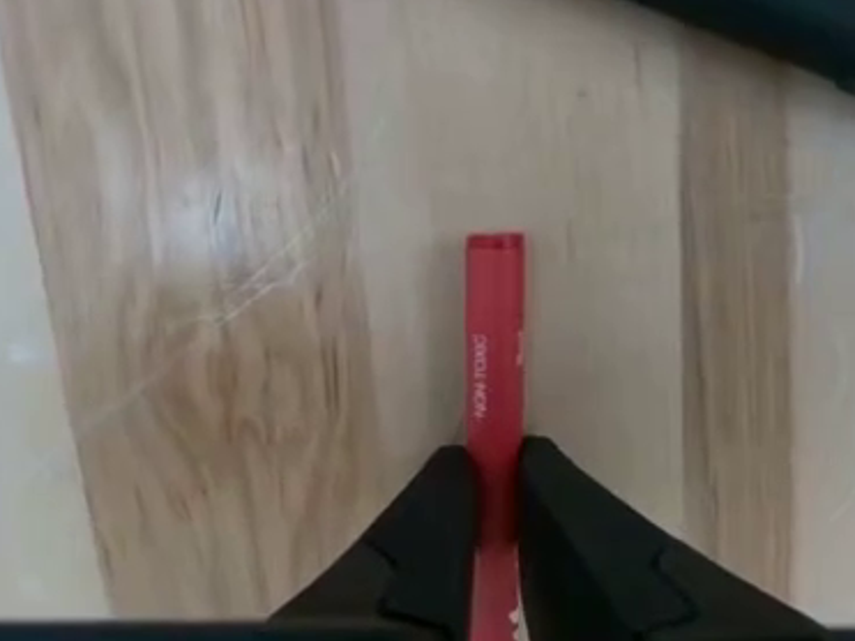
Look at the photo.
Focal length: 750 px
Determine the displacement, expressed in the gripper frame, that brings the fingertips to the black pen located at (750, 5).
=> right: 2 cm / up: 6 cm / back: 1 cm
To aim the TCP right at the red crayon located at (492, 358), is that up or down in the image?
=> up
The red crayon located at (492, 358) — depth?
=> 9 cm
